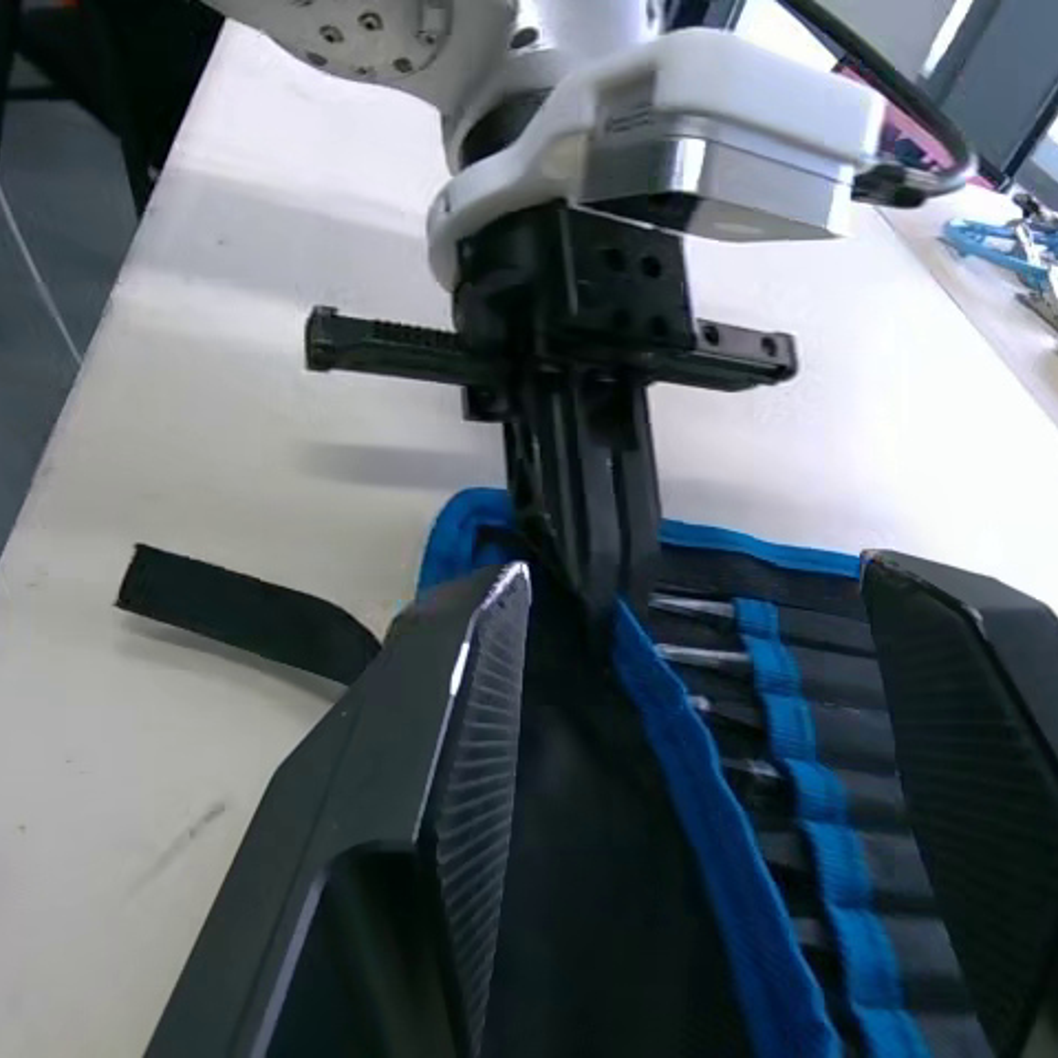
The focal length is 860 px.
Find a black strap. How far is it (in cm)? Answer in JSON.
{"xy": [287, 627], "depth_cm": 17.3}
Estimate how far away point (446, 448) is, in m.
0.24
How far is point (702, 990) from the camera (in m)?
0.15
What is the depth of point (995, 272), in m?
0.57
